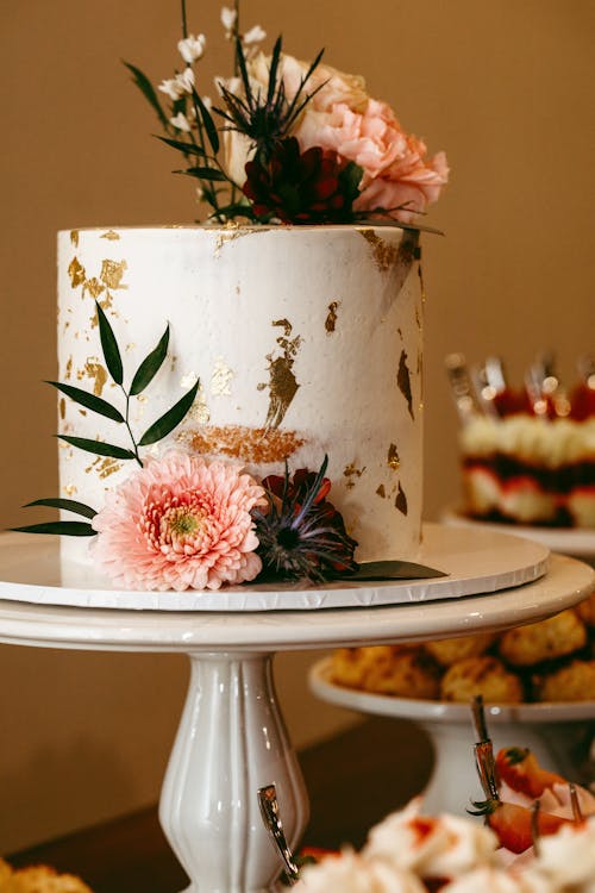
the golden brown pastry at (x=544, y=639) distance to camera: 122.6 centimetres
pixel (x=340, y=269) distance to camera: 85.9 centimetres
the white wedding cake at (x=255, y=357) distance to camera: 85.1 centimetres
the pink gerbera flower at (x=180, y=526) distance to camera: 80.7 centimetres
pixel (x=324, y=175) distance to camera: 88.2 centimetres
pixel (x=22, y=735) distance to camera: 137.3 centimetres
